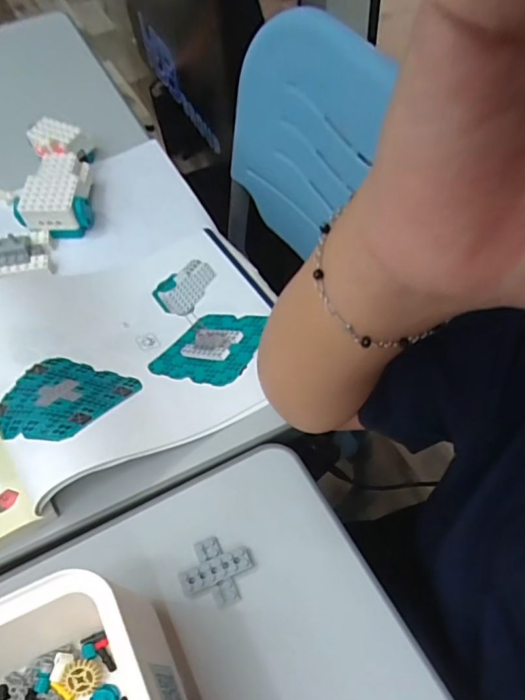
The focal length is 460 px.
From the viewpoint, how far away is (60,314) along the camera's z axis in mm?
417

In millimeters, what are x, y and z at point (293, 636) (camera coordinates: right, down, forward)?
(20, 184, 254)

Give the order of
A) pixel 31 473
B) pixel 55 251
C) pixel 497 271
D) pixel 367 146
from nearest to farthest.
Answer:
pixel 497 271
pixel 31 473
pixel 55 251
pixel 367 146

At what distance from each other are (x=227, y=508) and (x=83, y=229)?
1.053ft

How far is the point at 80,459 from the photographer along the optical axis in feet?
1.013

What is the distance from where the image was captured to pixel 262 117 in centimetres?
72.4

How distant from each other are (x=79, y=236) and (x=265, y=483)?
1.055ft

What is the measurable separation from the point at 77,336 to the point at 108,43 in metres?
2.469

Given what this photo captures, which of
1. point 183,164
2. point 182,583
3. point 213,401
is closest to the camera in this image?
point 182,583

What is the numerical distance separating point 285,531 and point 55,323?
0.249m

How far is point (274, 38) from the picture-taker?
0.689 metres

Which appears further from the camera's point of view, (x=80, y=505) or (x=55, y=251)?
(x=55, y=251)

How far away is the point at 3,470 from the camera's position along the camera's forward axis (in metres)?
0.334

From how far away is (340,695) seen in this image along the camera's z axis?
23.0cm

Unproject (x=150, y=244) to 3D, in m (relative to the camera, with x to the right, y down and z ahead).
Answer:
(-0.103, -0.083, 0.504)

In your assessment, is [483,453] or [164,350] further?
[164,350]

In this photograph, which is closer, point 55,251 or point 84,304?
point 84,304

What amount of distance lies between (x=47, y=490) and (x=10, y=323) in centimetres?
15.1

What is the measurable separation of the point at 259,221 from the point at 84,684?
2.191 feet

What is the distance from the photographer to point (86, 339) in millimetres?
397

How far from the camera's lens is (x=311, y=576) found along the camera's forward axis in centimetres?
27.6

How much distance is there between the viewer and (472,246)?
0.116 m

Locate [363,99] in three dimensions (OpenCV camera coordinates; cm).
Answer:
(11.3, -24.0, 58.5)
